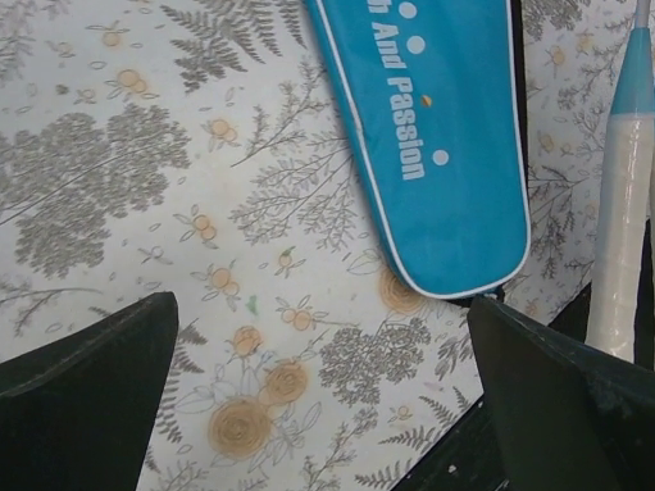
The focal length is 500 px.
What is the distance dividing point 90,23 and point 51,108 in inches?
2.15

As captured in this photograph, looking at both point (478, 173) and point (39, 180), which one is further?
point (478, 173)

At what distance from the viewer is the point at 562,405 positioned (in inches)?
3.67

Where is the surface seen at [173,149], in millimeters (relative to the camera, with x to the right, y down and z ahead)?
(-94, -59, 307)

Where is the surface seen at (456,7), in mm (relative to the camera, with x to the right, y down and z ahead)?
(88, -162, 339)

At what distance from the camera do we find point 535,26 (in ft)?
1.251

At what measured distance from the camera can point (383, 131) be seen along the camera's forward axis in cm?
32.8

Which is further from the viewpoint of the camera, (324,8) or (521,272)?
(521,272)

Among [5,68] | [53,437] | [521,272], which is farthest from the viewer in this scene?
[521,272]

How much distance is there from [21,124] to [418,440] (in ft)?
1.081

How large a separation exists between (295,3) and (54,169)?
0.182 m

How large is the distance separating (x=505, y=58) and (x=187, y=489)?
0.355m

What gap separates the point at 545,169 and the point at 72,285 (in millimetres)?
343

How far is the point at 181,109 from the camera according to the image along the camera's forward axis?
308mm

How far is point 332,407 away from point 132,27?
27.3 centimetres

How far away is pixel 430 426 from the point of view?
367 millimetres

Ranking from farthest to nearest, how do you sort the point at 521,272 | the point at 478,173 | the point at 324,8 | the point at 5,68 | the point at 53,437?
the point at 521,272 > the point at 478,173 > the point at 324,8 > the point at 5,68 > the point at 53,437

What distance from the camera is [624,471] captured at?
0.074 metres

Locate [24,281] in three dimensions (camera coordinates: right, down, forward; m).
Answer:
(-0.173, 0.021, 0.286)

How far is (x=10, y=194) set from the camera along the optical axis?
0.282 m

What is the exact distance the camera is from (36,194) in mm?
286

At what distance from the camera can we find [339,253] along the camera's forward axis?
342 millimetres
